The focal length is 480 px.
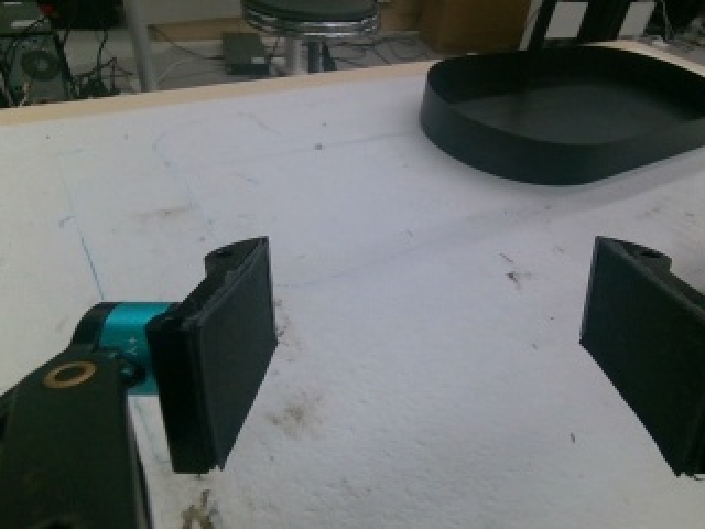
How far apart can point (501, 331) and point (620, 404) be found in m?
0.054

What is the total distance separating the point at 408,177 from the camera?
0.296 meters

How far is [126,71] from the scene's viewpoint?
179.2cm

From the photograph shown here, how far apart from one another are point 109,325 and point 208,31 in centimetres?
243.5

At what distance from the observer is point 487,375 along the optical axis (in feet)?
0.613

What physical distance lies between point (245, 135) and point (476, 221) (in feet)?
0.537

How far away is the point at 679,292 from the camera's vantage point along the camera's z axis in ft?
0.250

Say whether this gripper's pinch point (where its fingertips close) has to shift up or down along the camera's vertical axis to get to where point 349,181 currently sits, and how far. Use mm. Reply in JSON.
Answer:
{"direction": "up", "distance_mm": 57}

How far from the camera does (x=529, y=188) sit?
11.75 inches

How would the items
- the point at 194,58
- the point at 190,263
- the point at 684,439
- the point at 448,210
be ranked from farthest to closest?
the point at 194,58 → the point at 448,210 → the point at 190,263 → the point at 684,439

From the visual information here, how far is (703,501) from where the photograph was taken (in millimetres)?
152

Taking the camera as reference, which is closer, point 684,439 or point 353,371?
point 684,439

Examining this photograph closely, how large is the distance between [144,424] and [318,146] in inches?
8.15

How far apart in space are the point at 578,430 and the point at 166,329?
6.17 inches

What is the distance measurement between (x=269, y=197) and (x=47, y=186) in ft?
0.380

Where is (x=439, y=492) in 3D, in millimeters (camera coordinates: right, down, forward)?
(28, 73, 152)

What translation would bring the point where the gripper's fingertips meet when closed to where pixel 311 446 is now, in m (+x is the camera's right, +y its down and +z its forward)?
(-0.032, 0.054, 0.049)

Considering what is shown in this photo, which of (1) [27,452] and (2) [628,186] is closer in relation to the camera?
(1) [27,452]

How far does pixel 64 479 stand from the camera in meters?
0.051

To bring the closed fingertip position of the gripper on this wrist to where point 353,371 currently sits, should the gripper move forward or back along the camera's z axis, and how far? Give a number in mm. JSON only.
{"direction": "forward", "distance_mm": 73}

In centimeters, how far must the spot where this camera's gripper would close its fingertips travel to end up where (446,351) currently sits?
9.0

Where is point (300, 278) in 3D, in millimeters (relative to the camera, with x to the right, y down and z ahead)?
(-23, 7, 222)

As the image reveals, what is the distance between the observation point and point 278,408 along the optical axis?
17.1 cm

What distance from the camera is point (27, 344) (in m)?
0.187

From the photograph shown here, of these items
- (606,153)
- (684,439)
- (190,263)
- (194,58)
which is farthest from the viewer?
(194,58)

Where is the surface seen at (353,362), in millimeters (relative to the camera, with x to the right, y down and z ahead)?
(1, 38, 188)

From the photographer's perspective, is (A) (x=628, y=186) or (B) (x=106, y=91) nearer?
(A) (x=628, y=186)
